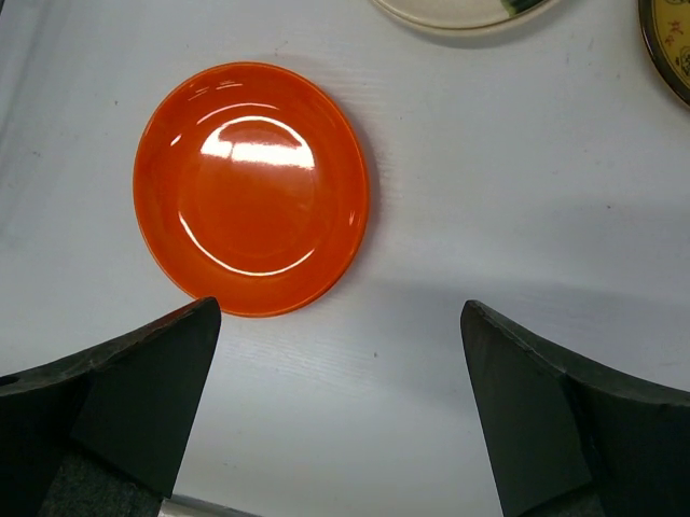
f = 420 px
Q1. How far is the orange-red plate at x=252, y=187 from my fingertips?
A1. about 14.7 centimetres

